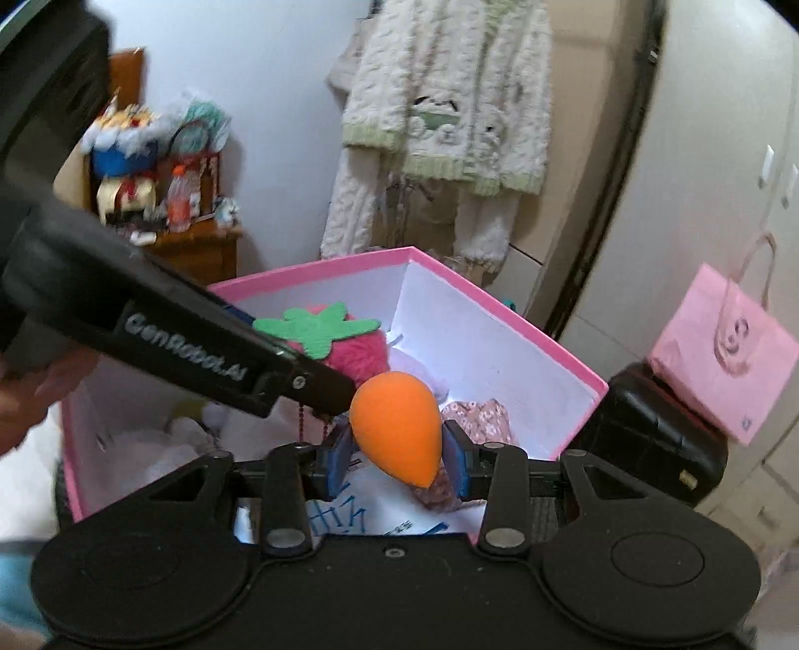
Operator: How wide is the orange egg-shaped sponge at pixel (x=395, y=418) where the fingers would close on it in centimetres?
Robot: about 3.3 cm
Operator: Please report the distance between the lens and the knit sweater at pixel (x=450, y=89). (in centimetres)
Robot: about 66.4 cm
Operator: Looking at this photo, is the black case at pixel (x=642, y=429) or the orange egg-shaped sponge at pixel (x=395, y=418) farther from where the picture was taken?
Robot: the black case
